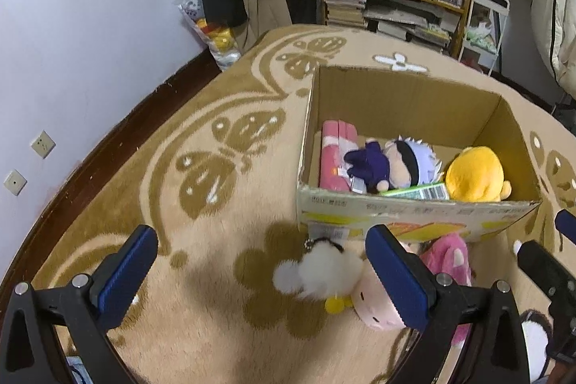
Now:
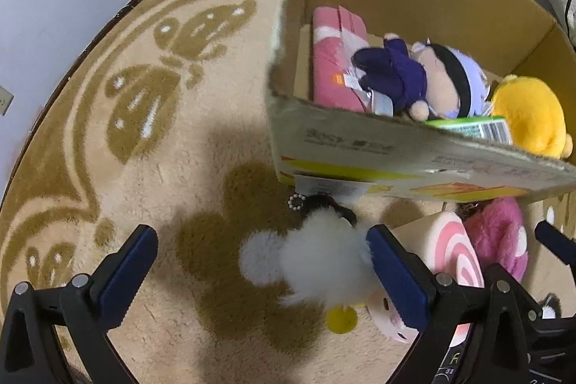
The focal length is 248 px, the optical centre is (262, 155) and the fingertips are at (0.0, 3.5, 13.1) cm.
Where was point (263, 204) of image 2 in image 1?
[289, 245]
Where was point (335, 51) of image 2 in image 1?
[334, 153]
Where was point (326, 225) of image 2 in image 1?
[325, 249]
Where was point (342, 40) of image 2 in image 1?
[338, 146]
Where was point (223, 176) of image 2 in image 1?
[264, 228]
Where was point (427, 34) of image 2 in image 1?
[401, 131]
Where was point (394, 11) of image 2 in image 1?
[375, 120]
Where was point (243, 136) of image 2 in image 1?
[278, 205]
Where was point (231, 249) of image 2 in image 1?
[268, 271]
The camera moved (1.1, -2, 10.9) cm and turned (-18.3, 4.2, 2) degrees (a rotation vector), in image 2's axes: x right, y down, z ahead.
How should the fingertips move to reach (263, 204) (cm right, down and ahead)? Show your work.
Match in image 1: (289, 245)
Lens distortion: too large to triangulate
Depth ~ 15.5 cm
Right of the camera = (x - centre x) * depth / focal length = (263 - 262) * 15.5 / 248 = 0.1 cm
Down from the camera = (y - centre y) * depth / focal length = (204 - 155) * 15.5 / 248 = 3.1 cm
From the fingertips = (right, down, depth) - fingertips = (0.1, 3.1, 15.5) - (0.0, 3.5, 13.1) = (0.1, -0.4, 2.4) cm
Between the fingers? no
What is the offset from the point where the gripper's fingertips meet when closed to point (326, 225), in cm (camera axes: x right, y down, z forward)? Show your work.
Match in image 1: (325, 249)
Lens distortion: too large to triangulate
Depth ~ 10.9 cm
Right of the camera ~ 3.0 cm
Down from the camera ~ 3.3 cm
From the fingertips = (right, down, depth) - fingertips = (3.0, 3.3, 10.9) - (0.0, 3.5, 13.1) = (3.0, -0.2, -2.2) cm
Between the fingers? maybe
